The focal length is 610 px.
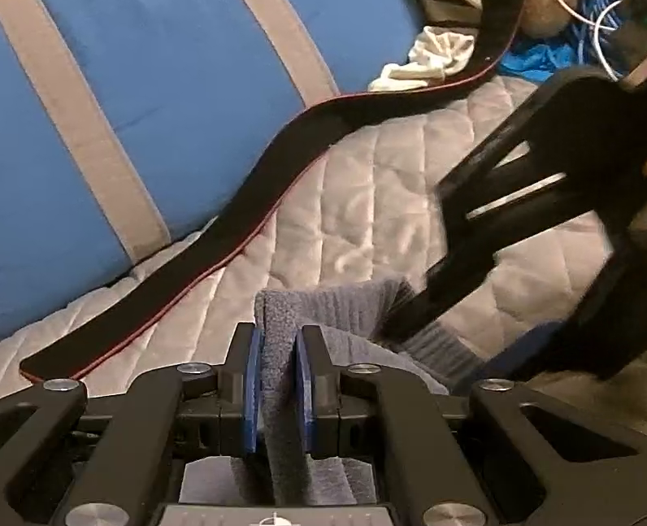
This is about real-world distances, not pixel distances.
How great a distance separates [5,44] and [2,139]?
85 millimetres

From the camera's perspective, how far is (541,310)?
1.130 feet

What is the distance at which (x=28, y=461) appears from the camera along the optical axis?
0.07m

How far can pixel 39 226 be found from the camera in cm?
46.6

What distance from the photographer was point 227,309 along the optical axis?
467 millimetres

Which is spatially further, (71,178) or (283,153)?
(283,153)

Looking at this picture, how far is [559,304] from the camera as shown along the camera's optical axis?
1.119 feet

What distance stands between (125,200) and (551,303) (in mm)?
351

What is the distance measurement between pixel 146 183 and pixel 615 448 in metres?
0.48

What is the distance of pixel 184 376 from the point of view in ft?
0.32

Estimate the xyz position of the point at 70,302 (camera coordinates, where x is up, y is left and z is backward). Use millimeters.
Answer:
(-39, 221, -499)

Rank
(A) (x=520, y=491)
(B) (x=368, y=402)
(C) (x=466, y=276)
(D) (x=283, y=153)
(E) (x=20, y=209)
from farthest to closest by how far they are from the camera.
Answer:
1. (D) (x=283, y=153)
2. (E) (x=20, y=209)
3. (C) (x=466, y=276)
4. (B) (x=368, y=402)
5. (A) (x=520, y=491)

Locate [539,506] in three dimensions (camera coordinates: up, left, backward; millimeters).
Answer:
(-30, -27, -67)

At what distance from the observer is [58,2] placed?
45.8 centimetres

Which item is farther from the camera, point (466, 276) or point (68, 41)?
point (68, 41)

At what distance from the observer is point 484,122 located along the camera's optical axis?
53.3 centimetres

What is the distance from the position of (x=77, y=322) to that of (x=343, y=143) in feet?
0.95

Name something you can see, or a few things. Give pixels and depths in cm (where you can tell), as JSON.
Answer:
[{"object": "quilted bed cover", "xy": [360, 182], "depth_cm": 51.0}, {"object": "grey knit garment", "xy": [344, 304]}]
